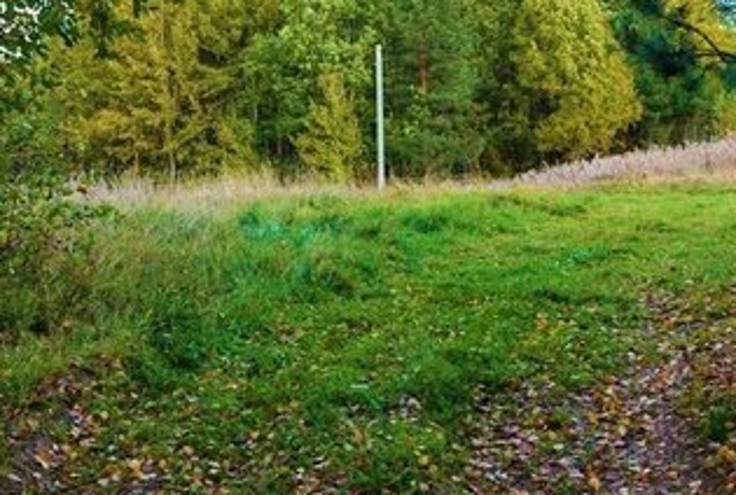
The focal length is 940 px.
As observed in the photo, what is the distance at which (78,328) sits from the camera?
7594 mm

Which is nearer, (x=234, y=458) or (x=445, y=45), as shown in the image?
(x=234, y=458)

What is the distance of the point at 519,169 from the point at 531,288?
25.9 meters

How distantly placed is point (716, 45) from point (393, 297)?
5360mm

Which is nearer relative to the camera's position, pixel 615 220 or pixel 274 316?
pixel 274 316

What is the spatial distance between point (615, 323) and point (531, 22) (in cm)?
2585

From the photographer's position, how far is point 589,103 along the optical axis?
32303 millimetres

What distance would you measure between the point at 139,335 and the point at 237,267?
7.59 ft

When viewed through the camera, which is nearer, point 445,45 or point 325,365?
point 325,365

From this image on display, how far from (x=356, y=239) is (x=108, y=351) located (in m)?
5.08

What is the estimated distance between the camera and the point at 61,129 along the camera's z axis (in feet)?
27.3

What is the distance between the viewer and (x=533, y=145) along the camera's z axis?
112 feet

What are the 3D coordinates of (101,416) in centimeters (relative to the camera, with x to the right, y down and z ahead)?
(-178, 113, 653)

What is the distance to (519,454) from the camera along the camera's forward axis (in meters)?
5.84

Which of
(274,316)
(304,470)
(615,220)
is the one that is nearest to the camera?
(304,470)

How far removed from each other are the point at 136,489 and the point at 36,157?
10.9 ft

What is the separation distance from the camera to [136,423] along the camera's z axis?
6.50m

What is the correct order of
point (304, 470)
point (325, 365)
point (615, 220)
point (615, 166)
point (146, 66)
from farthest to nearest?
1. point (146, 66)
2. point (615, 166)
3. point (615, 220)
4. point (325, 365)
5. point (304, 470)

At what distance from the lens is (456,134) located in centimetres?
3275

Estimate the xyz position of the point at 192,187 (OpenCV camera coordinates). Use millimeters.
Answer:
(-2964, -1030, 16259)

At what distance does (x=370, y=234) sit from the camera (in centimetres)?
1254

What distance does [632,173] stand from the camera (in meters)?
21.7

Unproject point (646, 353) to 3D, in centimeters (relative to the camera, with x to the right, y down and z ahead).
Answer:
(226, 86, 749)
